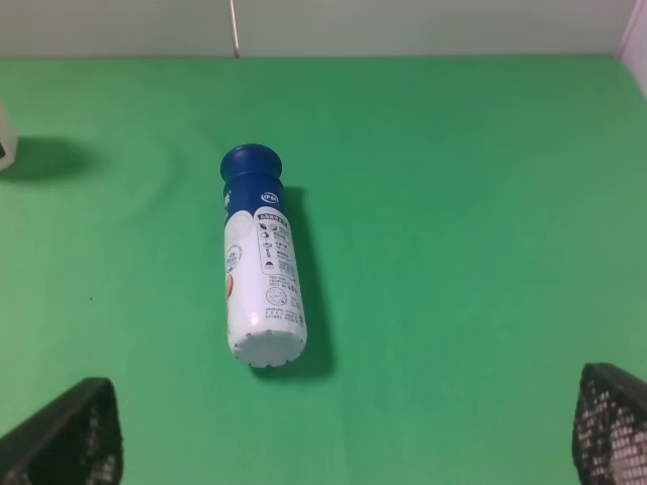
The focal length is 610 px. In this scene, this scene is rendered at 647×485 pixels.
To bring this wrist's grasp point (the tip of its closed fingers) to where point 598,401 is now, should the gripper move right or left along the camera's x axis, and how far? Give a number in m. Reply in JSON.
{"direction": "right", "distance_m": 0.046}

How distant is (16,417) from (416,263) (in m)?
0.284

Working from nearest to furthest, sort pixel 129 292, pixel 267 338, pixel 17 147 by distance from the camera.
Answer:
1. pixel 267 338
2. pixel 129 292
3. pixel 17 147

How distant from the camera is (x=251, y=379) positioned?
1.290 ft

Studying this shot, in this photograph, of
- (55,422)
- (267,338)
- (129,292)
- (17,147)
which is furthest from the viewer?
(17,147)

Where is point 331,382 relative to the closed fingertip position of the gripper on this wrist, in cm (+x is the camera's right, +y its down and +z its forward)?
(0.1, 5.8, 27.2)

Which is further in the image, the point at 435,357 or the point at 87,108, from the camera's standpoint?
the point at 87,108

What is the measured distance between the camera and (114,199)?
0.505 metres

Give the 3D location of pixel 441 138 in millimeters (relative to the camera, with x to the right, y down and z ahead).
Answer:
(106, -97, 567)

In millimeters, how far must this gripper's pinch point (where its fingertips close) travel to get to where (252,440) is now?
264

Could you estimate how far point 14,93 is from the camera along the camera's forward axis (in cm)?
59.8

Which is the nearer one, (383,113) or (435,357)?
(435,357)

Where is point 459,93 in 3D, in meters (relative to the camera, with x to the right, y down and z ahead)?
(0.133, -0.150, 0.615)

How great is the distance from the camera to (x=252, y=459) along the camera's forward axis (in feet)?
1.174

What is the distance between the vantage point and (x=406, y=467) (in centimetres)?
35.5

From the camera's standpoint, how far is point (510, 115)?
59.2 cm

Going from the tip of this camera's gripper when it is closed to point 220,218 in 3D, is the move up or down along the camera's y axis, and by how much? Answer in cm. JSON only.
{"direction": "up", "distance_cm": 5.0}

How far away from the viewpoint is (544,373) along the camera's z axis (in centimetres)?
40.0

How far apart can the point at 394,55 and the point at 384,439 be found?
43.2 cm

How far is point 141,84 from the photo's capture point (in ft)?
2.011

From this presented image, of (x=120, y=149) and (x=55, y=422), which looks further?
(x=120, y=149)

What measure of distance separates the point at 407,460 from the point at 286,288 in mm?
124

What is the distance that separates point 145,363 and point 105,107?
292mm

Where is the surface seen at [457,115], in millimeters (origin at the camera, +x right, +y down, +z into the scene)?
(126, -123, 591)

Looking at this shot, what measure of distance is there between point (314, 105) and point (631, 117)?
11.88 inches

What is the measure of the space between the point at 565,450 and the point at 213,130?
38.9cm

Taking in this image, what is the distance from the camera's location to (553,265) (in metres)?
0.464
